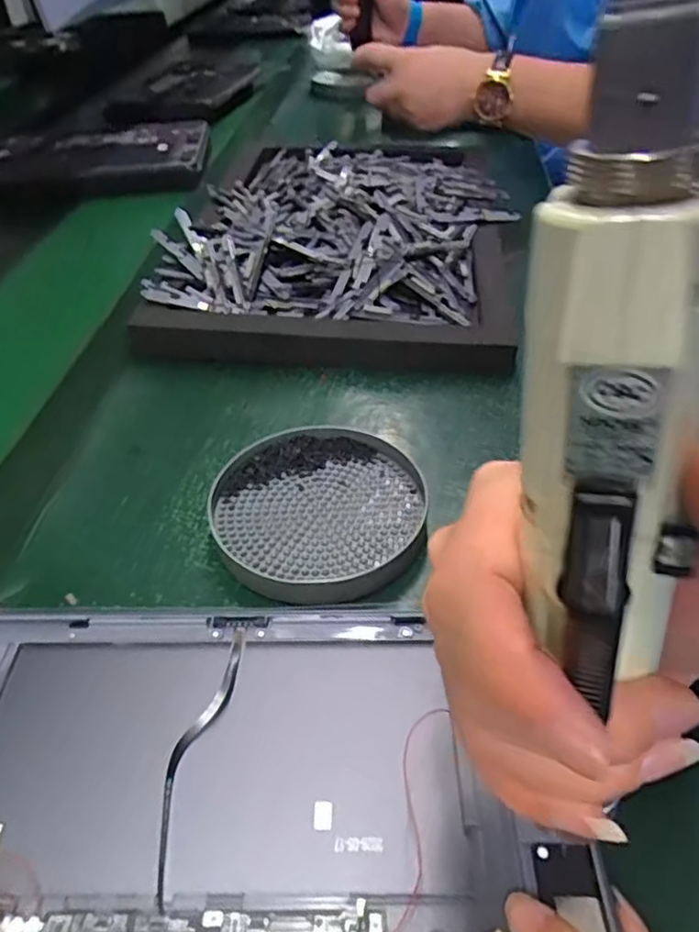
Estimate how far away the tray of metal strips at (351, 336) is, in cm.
58.5
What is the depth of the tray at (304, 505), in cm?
35.3
